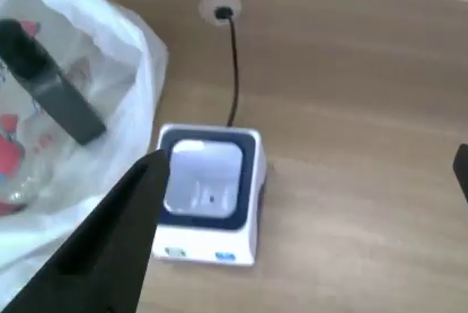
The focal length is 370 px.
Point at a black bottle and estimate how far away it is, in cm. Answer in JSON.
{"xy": [29, 62], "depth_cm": 33.1}
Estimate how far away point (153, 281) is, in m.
0.341
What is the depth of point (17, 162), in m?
0.361
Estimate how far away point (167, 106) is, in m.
0.437
